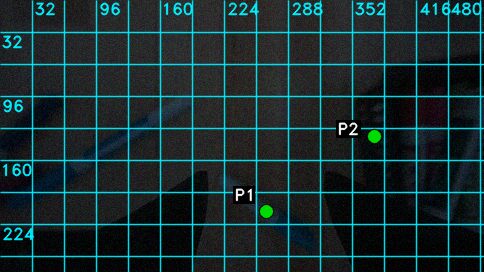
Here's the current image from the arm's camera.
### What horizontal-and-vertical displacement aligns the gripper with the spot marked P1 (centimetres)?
right by 0.7 cm, down by 5.6 cm

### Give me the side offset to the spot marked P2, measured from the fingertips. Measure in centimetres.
right by 7.7 cm

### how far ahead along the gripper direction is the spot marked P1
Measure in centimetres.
around 5.0 cm

